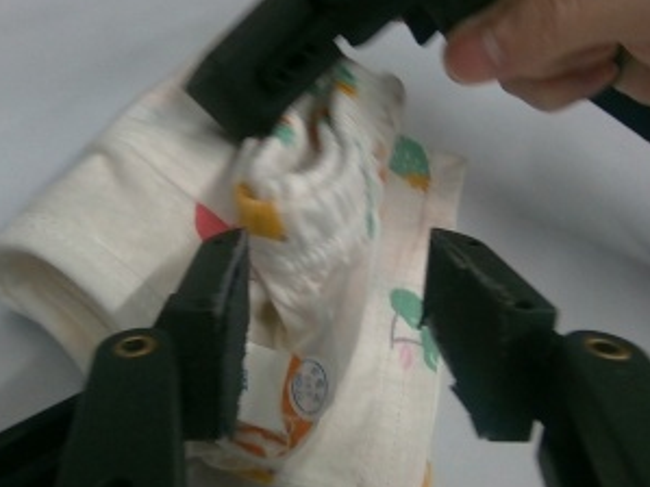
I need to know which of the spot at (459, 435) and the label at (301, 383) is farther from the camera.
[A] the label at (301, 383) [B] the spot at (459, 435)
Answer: [B]
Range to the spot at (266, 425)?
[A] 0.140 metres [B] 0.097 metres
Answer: [B]
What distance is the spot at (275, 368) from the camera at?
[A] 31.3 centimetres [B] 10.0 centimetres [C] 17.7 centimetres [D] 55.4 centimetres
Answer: [B]
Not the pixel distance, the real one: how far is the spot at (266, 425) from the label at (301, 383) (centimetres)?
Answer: 1.2 centimetres
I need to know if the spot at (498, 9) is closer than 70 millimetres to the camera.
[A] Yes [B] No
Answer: [B]
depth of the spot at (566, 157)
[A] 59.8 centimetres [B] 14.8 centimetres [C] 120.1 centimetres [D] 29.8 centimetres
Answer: [D]
